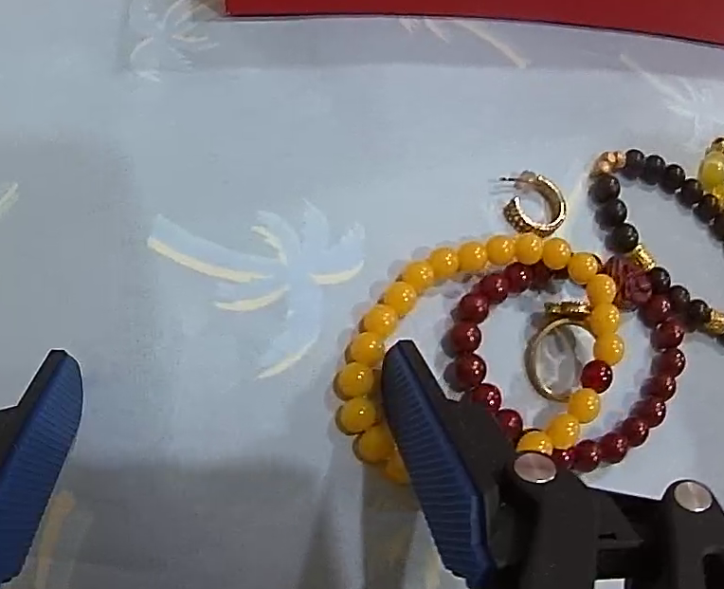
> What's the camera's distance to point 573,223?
15.5 centimeters
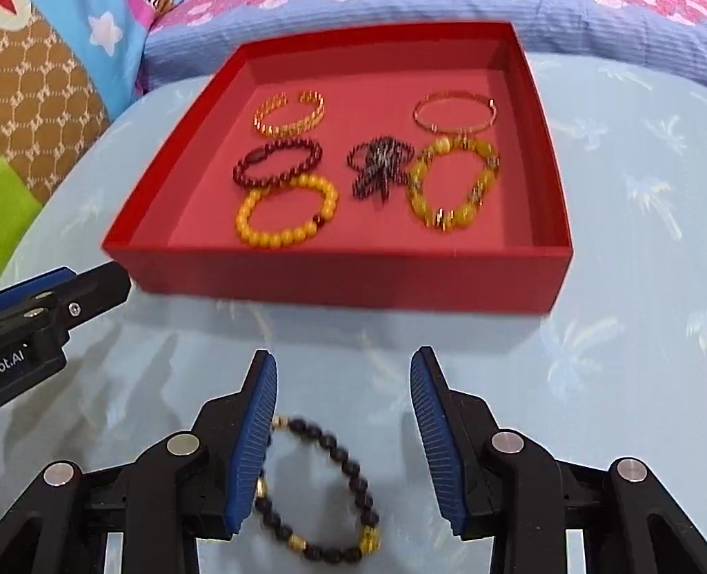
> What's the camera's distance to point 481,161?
25.6 centimeters
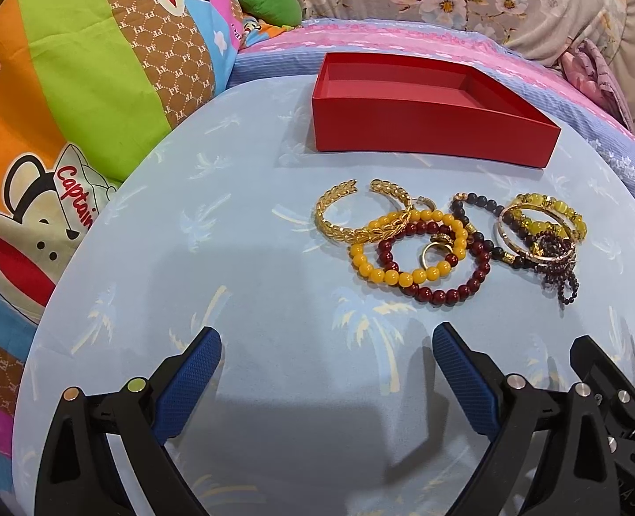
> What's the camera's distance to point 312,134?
24.2 centimeters
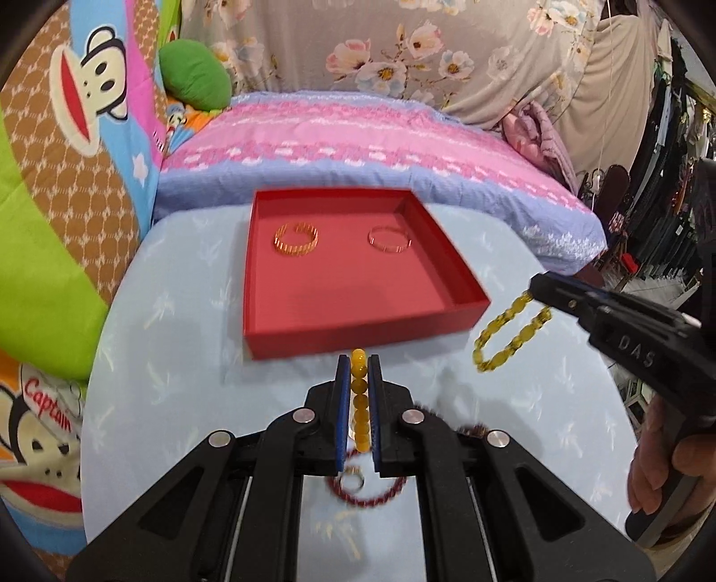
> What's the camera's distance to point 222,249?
33.0 centimeters
